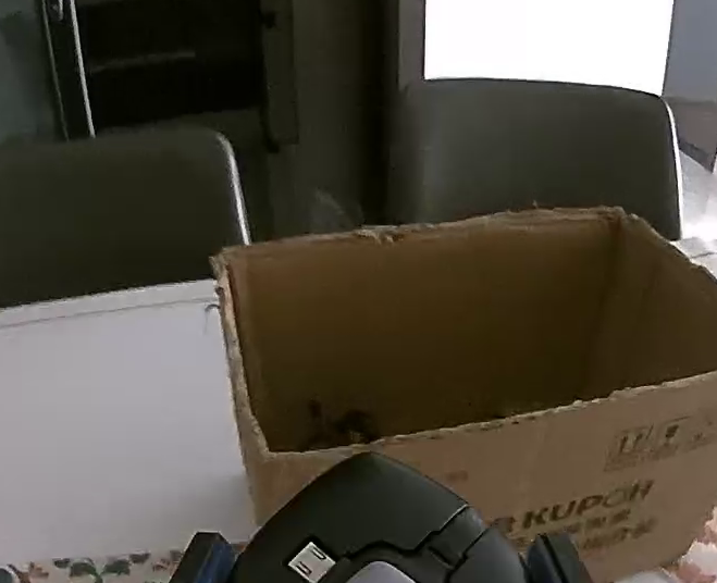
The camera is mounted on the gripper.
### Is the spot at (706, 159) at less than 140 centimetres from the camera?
no

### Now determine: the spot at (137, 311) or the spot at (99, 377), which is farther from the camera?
the spot at (137, 311)

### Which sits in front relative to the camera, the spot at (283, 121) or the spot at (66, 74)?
the spot at (66, 74)

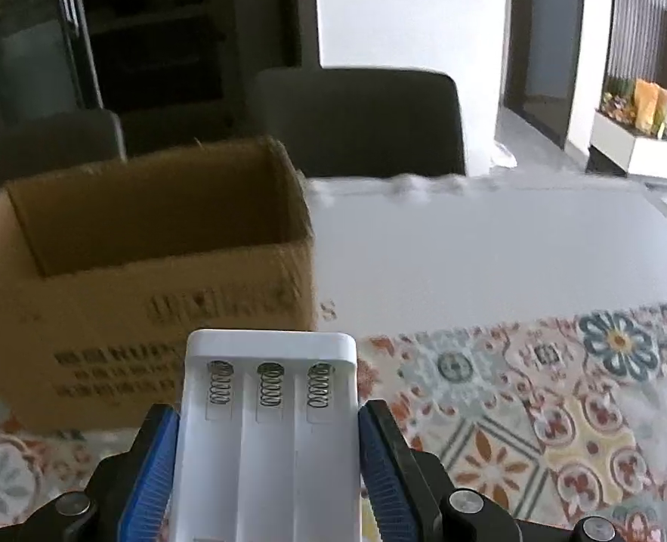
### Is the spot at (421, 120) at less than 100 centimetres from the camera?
yes

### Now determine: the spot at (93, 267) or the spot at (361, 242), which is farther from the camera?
the spot at (361, 242)

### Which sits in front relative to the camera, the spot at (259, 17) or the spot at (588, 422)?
the spot at (588, 422)

